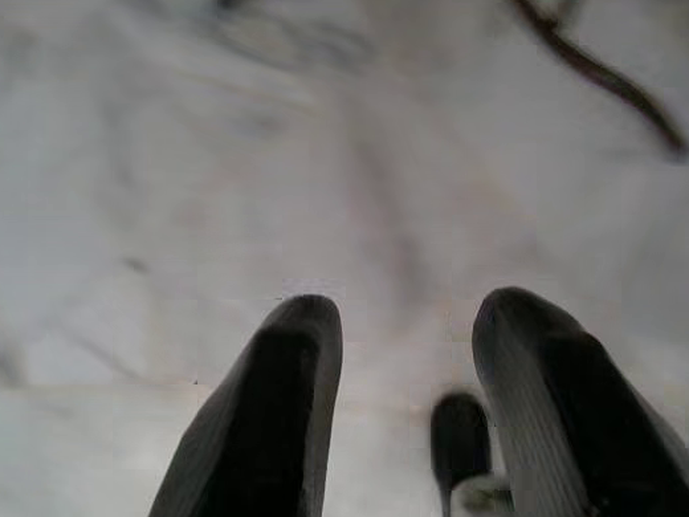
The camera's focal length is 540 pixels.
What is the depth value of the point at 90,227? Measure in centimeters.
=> about 82.2 centimeters
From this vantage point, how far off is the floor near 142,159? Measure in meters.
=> about 0.820 meters
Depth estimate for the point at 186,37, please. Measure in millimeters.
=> about 830 millimeters
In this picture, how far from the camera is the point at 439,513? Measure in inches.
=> about 25.4 inches
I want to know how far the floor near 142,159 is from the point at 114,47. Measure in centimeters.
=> about 18.4 centimeters
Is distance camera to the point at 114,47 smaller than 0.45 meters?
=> no
